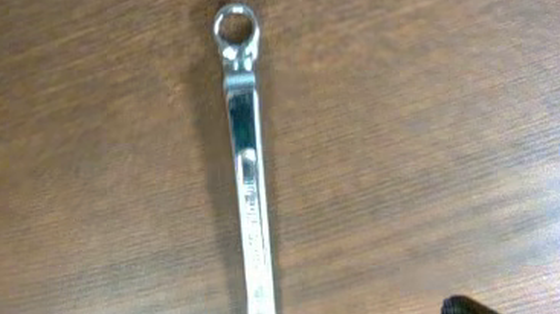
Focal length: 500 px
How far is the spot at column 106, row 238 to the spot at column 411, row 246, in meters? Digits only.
0.114

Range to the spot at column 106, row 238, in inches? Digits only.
7.3

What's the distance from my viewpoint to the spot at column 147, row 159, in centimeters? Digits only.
17.9

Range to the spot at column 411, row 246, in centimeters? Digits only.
18.9

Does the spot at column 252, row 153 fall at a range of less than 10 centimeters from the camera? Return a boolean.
False

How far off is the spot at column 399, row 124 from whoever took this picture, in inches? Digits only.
7.1

